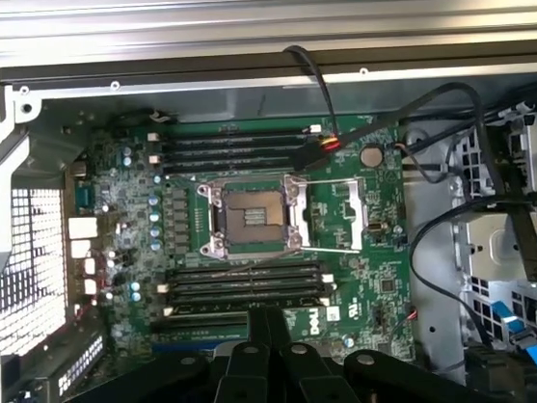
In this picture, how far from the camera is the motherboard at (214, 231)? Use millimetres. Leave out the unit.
354

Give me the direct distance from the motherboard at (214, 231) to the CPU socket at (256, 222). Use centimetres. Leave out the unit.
4.1

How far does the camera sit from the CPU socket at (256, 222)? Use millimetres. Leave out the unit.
356

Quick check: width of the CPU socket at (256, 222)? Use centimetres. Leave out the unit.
8.6

